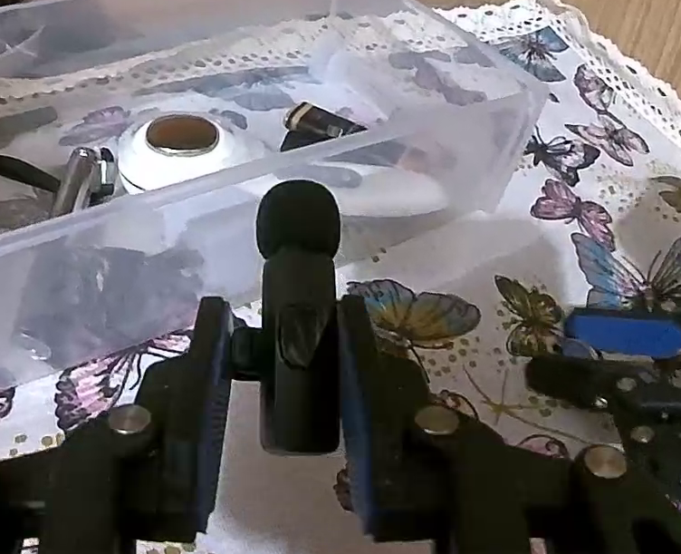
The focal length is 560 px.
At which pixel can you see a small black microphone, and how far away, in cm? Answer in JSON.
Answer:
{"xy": [299, 305], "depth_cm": 11.3}

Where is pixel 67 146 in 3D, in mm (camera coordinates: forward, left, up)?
(256, 140, 64)

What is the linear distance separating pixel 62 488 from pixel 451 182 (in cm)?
21.2

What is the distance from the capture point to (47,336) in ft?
0.533

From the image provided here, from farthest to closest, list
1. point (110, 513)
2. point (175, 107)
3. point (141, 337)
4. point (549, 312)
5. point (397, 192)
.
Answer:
point (175, 107), point (549, 312), point (397, 192), point (141, 337), point (110, 513)

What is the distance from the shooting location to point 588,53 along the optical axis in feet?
1.340

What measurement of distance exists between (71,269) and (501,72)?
0.205m

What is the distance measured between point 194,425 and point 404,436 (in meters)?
0.032

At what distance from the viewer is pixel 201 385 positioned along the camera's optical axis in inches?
3.60

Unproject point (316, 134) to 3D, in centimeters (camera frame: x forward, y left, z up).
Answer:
(28.2, 1.2, 7.3)

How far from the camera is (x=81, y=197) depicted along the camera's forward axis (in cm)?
21.9

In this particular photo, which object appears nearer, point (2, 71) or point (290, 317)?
point (290, 317)

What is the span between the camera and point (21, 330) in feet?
0.500

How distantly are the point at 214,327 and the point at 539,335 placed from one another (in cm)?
17.2

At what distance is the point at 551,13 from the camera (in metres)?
0.421

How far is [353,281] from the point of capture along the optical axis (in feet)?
0.782

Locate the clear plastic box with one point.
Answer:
[475, 169]

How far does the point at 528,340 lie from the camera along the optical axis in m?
0.234

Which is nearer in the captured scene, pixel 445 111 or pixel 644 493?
pixel 644 493
